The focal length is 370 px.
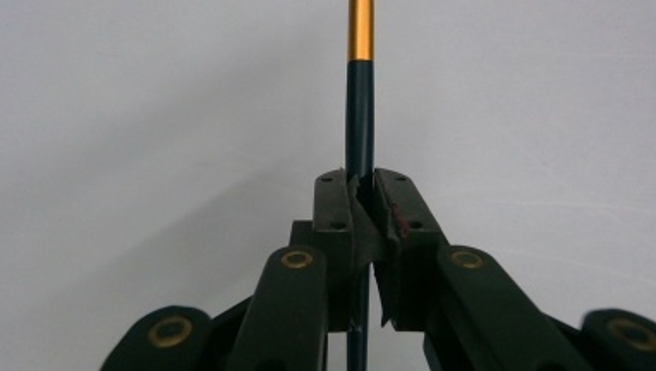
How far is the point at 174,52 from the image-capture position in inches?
6.41

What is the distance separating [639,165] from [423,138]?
109mm

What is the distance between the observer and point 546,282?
165 mm

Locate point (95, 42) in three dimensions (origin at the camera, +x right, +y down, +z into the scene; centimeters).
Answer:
(-10.2, -6.3, 15.9)

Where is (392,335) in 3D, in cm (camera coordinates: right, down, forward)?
(2.6, 6.1, 15.1)

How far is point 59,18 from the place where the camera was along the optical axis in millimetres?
159

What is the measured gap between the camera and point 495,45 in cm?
18.3

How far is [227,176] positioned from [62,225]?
0.067 metres

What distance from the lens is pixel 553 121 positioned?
7.08 inches

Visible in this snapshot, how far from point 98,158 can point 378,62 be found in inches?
5.08

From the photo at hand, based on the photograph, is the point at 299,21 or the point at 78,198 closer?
the point at 78,198

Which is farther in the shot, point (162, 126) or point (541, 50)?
point (541, 50)

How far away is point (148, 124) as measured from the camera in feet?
0.510

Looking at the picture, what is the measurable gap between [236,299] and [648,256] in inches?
7.33

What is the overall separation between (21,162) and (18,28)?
0.060m

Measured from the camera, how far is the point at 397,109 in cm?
17.1

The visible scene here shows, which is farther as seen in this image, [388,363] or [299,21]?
[299,21]

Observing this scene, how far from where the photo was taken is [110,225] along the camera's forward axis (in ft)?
0.480

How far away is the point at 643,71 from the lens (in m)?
0.191

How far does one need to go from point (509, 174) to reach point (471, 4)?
0.088 metres

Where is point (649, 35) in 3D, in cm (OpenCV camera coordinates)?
(16.8, -7.9, 19.6)
